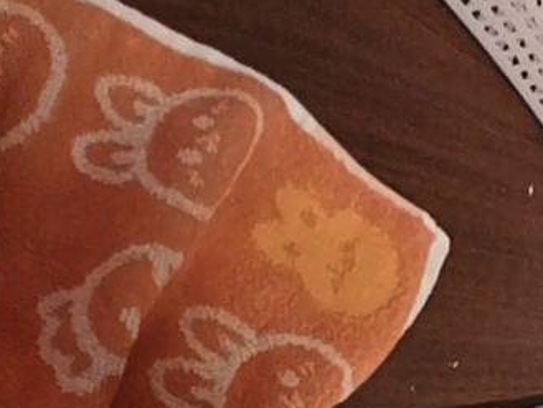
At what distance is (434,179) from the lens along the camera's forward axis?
0.246 metres

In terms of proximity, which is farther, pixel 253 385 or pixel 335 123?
pixel 335 123

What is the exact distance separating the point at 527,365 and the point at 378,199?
0.137 meters

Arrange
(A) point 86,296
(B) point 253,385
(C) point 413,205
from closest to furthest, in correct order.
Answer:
(A) point 86,296 → (B) point 253,385 → (C) point 413,205

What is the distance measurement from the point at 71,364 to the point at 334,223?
11.1 cm

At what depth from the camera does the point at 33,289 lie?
14.8cm

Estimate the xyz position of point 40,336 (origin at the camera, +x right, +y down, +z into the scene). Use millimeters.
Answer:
(-65, 34, 143)

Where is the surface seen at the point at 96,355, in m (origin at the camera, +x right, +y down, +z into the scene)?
(-0.046, 0.037, 0.136)

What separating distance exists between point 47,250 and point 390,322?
122mm

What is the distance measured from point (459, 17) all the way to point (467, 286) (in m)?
0.141

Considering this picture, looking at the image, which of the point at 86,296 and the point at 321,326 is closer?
the point at 86,296

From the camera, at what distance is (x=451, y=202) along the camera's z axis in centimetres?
25.0

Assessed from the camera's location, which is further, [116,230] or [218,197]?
[218,197]

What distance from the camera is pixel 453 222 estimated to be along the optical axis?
249mm

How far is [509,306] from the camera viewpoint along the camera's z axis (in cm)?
26.2

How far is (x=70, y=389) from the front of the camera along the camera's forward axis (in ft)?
0.433

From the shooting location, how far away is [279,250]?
0.196 m

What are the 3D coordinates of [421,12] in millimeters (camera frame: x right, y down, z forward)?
(71, -96, 258)

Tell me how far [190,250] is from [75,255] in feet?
0.112

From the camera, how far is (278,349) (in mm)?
181

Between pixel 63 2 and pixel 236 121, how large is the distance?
72mm

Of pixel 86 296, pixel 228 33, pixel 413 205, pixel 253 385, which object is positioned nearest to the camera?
pixel 86 296

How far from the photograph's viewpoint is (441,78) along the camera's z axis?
0.258m
